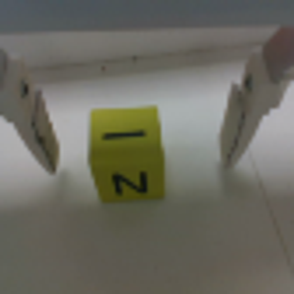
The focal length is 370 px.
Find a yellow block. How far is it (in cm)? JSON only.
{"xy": [127, 159], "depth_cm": 16.6}
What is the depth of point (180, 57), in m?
0.253
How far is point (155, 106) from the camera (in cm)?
18.3
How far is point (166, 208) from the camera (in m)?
0.188
